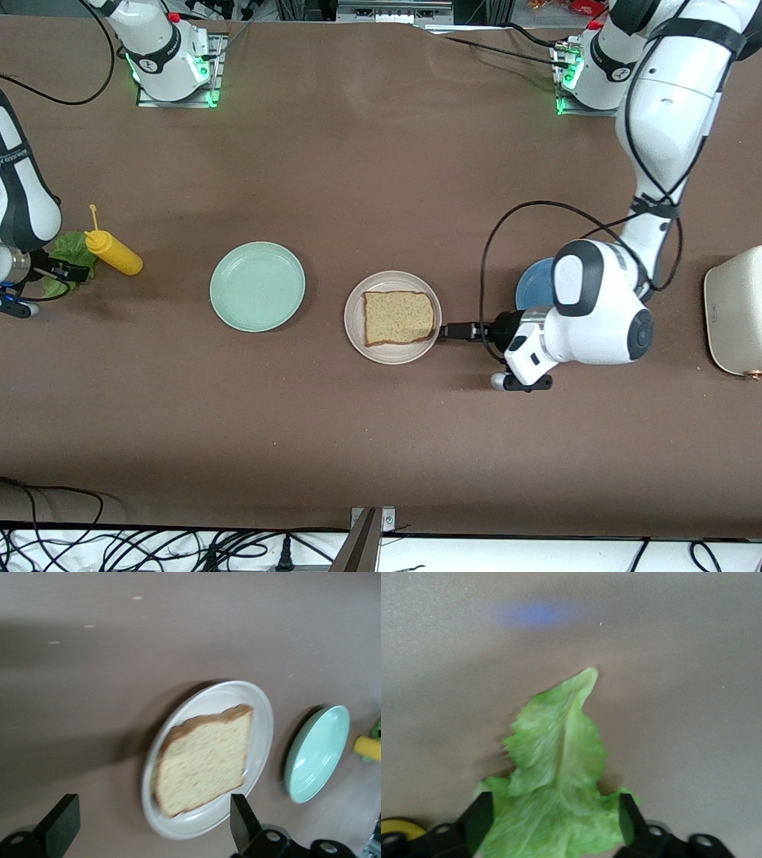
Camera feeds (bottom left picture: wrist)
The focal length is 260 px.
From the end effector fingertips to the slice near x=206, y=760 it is 14.4 centimeters.
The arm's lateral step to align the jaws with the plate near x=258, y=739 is 13.0 centimeters to the right.
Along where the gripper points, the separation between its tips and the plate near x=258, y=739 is 19.1 centimeters.
